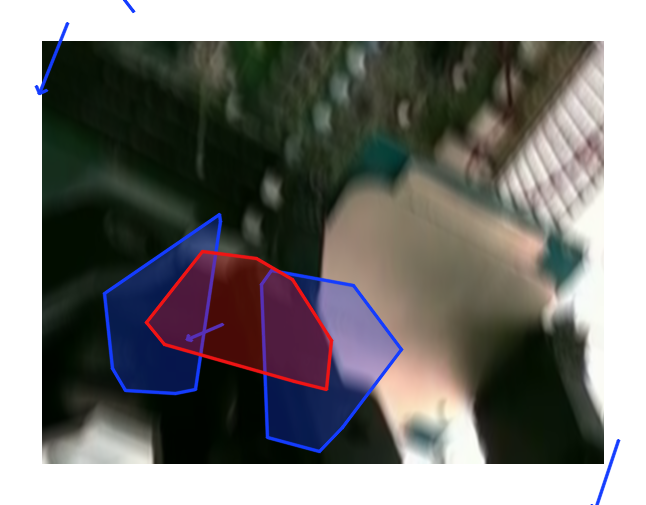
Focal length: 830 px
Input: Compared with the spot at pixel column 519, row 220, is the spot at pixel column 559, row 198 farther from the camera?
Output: Yes
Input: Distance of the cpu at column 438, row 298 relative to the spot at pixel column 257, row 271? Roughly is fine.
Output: 0.04 m
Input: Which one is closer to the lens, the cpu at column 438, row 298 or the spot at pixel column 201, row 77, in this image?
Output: The cpu at column 438, row 298
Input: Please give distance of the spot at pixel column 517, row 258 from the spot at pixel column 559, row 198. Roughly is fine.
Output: 0.13 m
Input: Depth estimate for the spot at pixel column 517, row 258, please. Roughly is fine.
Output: 0.14 m
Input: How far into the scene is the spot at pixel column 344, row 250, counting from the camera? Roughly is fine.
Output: 0.14 m
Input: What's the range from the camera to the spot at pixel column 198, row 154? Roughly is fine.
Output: 0.38 m
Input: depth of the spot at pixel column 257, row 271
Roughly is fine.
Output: 0.11 m
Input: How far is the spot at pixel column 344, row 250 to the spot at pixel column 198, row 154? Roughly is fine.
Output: 0.25 m
